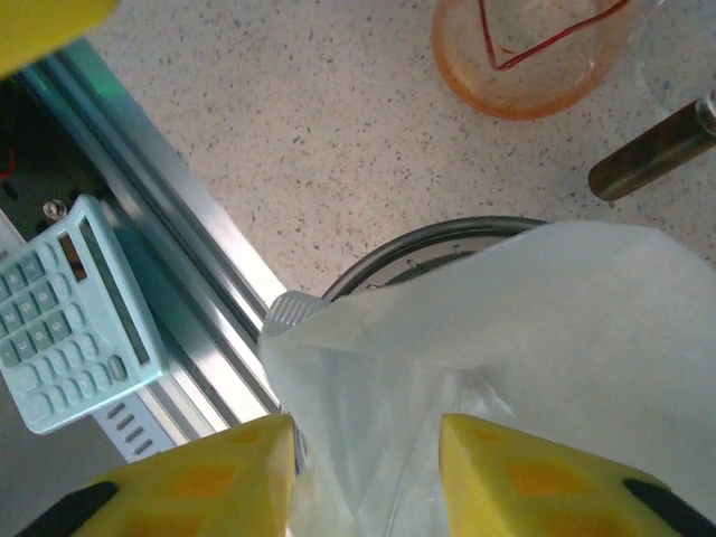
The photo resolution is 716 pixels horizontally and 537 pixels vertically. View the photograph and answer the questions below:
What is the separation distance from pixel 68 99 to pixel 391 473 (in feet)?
1.117

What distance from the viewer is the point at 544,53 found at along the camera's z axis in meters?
0.259

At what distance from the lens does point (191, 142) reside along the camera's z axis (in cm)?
29.5

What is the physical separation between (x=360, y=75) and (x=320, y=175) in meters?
0.067

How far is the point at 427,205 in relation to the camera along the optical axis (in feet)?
0.899

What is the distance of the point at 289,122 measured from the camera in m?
0.284

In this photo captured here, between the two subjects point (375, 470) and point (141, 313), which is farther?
point (141, 313)

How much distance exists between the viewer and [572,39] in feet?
0.840

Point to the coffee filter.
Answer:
[503, 324]

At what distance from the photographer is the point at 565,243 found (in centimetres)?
9.9

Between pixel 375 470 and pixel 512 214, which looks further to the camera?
pixel 512 214

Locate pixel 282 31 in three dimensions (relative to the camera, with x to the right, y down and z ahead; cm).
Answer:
(-5.0, -15.6, 28.1)

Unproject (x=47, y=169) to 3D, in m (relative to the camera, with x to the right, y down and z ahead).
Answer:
(-0.218, -0.072, 0.303)

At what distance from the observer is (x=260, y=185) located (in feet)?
0.948

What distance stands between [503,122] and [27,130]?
0.321 metres

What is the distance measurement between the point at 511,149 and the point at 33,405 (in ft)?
1.181

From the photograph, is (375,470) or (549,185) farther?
(549,185)

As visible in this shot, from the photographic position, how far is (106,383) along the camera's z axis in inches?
11.00
